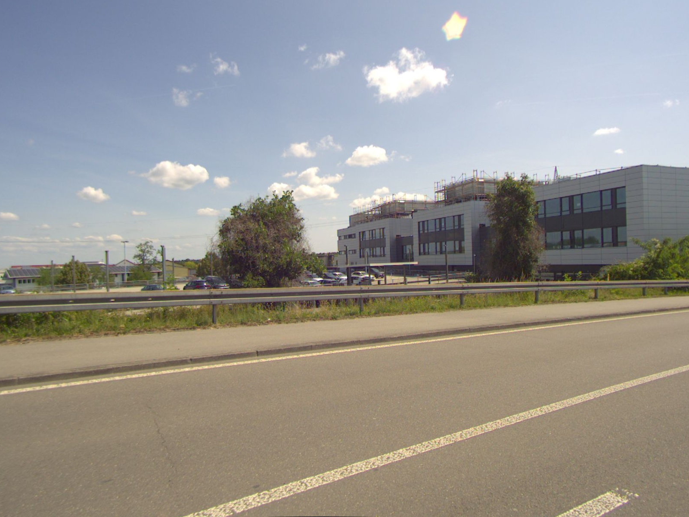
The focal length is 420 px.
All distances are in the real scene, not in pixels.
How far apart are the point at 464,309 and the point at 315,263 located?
4436mm

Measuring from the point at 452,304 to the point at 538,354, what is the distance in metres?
6.32

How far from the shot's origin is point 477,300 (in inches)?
564

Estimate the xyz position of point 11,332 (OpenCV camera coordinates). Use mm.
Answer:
(-5695, 1208, 6933)

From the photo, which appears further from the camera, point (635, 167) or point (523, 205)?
point (635, 167)

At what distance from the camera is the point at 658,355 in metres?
7.01

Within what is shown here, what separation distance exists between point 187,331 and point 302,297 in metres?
3.10

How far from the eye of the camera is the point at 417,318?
404 inches

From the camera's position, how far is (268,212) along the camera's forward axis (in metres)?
13.5

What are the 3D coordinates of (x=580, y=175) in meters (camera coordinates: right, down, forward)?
(29.65, -10.11, 55.37)

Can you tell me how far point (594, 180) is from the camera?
53.3 meters

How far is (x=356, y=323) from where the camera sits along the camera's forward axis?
917 cm

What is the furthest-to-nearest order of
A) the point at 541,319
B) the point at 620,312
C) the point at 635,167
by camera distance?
the point at 635,167, the point at 620,312, the point at 541,319

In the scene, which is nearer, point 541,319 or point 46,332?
point 46,332

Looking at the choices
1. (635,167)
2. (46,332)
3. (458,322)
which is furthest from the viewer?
(635,167)

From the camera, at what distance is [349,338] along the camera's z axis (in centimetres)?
755

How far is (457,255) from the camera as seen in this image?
7710 cm

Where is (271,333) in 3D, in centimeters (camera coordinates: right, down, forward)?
(-137, 133, 776)

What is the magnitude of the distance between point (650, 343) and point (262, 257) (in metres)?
9.37

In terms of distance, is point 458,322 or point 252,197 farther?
point 252,197

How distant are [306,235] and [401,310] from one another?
4291 millimetres

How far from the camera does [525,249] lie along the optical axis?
19.1 m

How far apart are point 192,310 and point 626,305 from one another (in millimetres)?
13080
